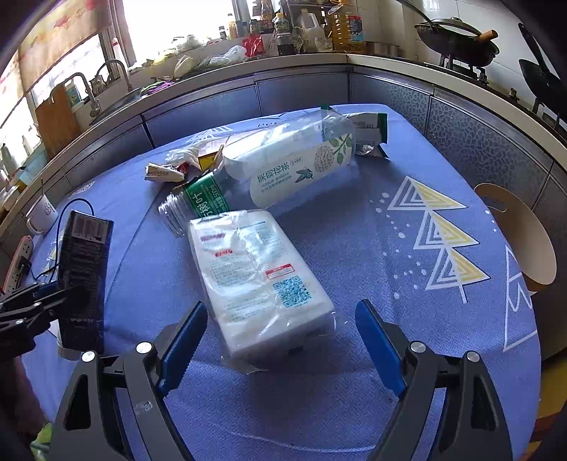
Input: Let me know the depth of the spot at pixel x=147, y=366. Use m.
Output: The spot at pixel x=147, y=366 sits about 0.062 meters away.
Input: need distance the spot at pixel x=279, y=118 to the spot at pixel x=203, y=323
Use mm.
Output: Estimated: 387 millimeters.
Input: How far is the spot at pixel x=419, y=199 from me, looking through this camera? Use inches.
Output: About 7.3 inches from the camera.
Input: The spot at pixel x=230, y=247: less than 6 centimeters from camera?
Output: nope
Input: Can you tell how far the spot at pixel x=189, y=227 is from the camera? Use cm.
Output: The spot at pixel x=189, y=227 sits about 14.5 centimeters away.
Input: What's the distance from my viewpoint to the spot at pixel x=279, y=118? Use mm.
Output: The depth is 368 millimeters.
